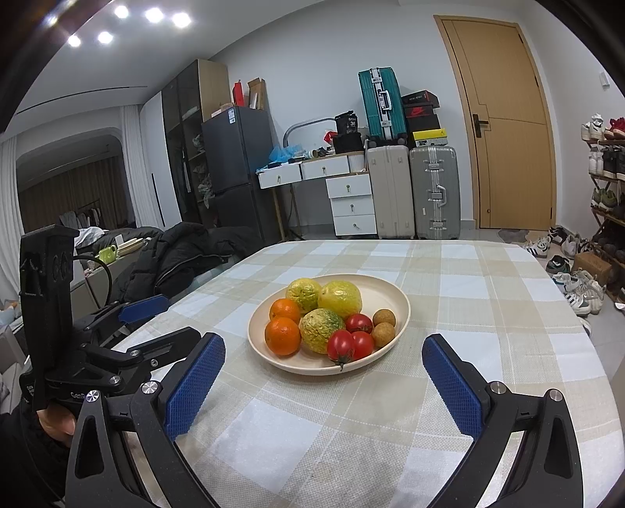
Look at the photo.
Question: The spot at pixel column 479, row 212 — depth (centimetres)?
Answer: 243.2 cm

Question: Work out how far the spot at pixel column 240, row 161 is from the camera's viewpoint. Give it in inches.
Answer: 92.8 in

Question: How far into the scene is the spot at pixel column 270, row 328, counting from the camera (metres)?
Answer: 0.255 m

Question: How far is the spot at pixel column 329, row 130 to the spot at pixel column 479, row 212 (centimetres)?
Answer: 205.6 cm

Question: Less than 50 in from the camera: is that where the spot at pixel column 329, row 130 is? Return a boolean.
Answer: False

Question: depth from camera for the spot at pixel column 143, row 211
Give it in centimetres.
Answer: 308.0 cm

